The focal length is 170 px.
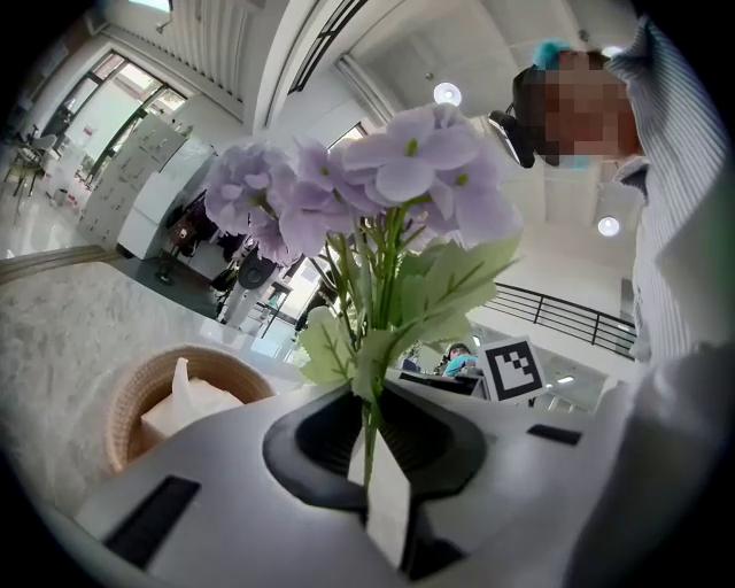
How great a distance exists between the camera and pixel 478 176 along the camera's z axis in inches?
2.47

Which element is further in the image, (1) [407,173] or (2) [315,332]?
(2) [315,332]

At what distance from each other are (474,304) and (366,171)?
0.284 ft

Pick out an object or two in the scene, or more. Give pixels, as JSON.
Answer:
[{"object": "round wicker basket", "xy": [136, 405]}]

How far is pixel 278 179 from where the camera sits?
3.10 inches

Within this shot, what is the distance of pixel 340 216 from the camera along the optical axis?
3.46 inches

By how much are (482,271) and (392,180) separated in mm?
64

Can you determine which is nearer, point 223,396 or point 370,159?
point 370,159

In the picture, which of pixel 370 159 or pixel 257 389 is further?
pixel 257 389

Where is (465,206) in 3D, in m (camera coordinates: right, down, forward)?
(0.046, -0.041, 0.070)

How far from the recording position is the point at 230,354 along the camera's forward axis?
0.203 m

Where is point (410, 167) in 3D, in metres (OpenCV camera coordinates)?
(0.019, -0.055, 0.064)

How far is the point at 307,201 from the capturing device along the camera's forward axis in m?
0.083

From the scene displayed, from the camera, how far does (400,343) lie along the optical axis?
3.39 inches

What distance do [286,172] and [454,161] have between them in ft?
0.277

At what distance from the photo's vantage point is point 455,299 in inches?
3.31

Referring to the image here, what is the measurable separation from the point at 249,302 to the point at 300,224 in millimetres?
2048

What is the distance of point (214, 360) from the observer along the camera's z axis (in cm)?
18.4
